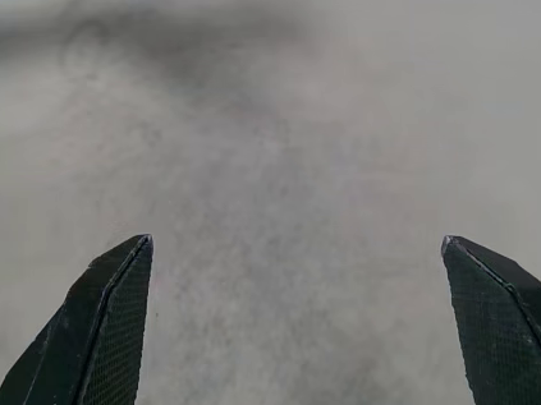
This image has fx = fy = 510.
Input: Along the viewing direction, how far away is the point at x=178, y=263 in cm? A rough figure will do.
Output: 19 cm
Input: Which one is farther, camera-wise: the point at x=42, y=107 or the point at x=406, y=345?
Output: The point at x=42, y=107
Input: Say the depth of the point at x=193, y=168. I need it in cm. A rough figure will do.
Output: 22 cm
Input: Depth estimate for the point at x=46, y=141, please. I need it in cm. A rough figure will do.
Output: 24 cm
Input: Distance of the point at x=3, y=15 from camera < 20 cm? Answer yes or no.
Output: No
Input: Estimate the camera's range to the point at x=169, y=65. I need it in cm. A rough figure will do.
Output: 28 cm
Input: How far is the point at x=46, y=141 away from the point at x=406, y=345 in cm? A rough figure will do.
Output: 19 cm
